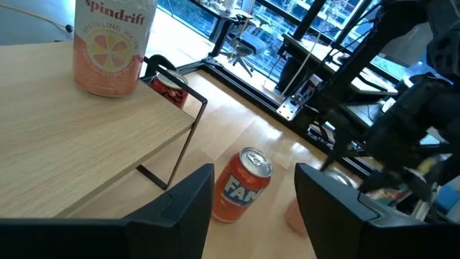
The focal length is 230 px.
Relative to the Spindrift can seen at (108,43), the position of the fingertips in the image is lower.
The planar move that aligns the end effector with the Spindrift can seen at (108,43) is 4.8 inches to the left and 2.3 inches up.
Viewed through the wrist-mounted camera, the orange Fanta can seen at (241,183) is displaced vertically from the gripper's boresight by 4.5 inches down.
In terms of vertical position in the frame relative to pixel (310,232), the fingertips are further up.
